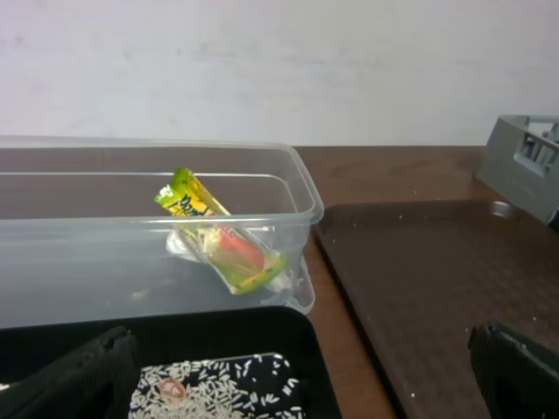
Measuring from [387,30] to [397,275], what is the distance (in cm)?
39.6

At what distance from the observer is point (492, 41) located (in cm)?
61.5

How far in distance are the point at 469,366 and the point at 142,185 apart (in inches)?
12.64

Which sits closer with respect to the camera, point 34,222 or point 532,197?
point 34,222

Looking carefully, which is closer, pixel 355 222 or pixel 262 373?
pixel 262 373

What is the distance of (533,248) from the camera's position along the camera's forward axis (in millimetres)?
428

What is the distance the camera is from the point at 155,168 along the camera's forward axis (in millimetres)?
358

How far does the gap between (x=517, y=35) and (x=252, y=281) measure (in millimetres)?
642

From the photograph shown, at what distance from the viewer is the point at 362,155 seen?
628 mm

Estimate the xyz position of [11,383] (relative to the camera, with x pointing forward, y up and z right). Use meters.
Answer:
(0.250, -0.112, -0.171)

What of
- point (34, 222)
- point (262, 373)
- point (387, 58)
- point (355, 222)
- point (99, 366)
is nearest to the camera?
point (99, 366)

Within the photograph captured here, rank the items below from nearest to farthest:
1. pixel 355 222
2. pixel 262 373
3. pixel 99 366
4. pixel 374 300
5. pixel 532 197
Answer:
pixel 99 366
pixel 262 373
pixel 374 300
pixel 355 222
pixel 532 197

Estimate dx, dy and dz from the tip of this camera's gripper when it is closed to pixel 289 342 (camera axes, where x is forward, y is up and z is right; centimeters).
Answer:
(17.7, -6.2, 0.3)

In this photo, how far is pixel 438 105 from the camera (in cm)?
65.7

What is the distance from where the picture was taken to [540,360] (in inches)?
2.59

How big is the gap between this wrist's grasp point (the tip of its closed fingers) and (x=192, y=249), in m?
0.185

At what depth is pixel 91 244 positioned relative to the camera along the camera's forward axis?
25.2 centimetres

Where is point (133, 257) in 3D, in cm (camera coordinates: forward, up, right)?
(26.4, -3.3, -9.9)

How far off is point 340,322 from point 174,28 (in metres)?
0.430

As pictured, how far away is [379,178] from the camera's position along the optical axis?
1.837 feet

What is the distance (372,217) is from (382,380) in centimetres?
22.1

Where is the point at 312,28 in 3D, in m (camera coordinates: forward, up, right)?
(0.543, 0.262, 0.049)

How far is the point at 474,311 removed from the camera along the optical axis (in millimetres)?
334

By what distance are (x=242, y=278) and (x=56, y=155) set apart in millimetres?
198

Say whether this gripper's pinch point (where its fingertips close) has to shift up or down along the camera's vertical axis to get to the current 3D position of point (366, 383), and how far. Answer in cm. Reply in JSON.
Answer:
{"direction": "down", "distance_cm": 9.1}

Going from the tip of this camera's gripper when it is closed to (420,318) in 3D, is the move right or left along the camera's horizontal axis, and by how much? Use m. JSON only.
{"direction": "right", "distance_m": 0.119}
